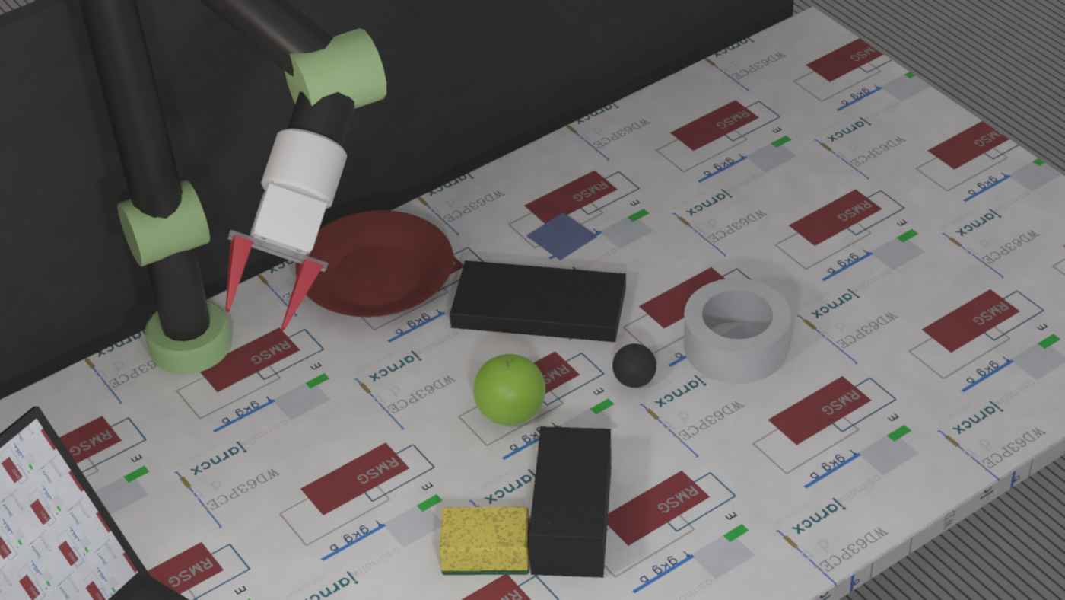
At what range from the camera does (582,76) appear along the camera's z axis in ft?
8.277

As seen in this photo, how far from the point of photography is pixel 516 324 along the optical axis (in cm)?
220.3

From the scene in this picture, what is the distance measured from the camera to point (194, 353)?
7.108 ft

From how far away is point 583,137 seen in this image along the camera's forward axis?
2461 mm

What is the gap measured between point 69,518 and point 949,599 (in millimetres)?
1479

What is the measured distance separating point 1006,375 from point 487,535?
0.599 metres

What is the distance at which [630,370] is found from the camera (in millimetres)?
2115

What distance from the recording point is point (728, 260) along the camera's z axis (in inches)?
90.08

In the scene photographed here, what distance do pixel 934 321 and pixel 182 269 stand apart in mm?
818

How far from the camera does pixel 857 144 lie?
95.67 inches

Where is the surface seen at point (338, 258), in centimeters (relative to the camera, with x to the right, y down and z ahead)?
(-22.4, -4.8, 230.9)

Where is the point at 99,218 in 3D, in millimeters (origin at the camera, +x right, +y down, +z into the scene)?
(-471, -88, 2181)

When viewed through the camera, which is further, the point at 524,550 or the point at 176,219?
the point at 176,219

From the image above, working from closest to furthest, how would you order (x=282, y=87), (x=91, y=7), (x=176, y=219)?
(x=91, y=7), (x=176, y=219), (x=282, y=87)

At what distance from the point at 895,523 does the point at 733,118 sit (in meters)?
0.666

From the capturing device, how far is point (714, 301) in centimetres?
218.3

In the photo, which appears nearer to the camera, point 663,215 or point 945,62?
point 663,215

